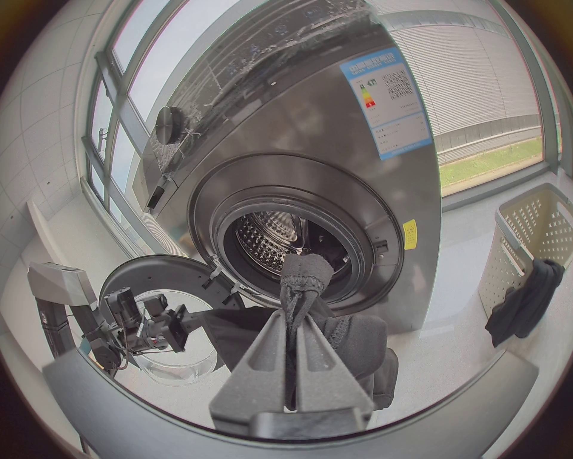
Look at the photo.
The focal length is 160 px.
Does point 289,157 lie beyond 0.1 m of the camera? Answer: Yes.
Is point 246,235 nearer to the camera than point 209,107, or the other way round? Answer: Point 209,107.
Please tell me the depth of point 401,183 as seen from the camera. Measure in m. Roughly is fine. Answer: 0.16 m.
